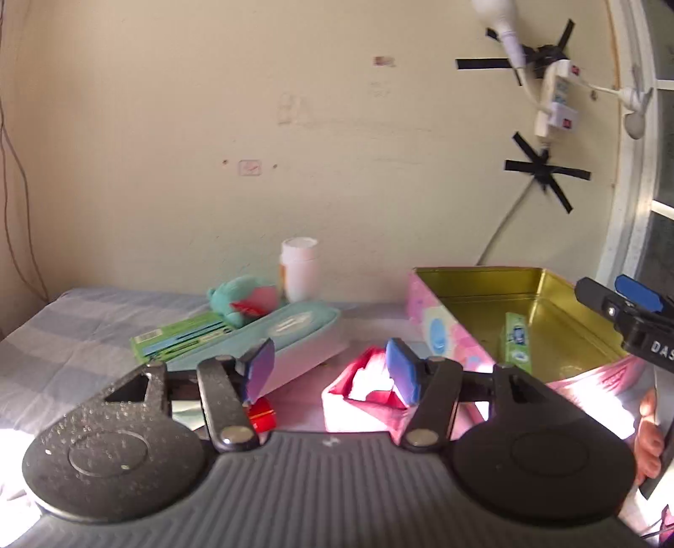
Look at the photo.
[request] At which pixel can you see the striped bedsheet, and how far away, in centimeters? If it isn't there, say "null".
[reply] (63, 337), 34 cm
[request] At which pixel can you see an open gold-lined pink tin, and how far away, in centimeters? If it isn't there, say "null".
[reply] (544, 325), 45 cm
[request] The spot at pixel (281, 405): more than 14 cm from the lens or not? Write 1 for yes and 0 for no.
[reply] 1
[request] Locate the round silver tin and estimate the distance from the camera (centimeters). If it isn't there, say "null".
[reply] null
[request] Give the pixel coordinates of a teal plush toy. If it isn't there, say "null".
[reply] (242, 302)
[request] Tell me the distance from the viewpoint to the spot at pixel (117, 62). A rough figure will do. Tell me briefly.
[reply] Maybe 34 cm.
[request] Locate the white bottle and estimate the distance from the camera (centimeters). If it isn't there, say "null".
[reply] (300, 270), 37 cm
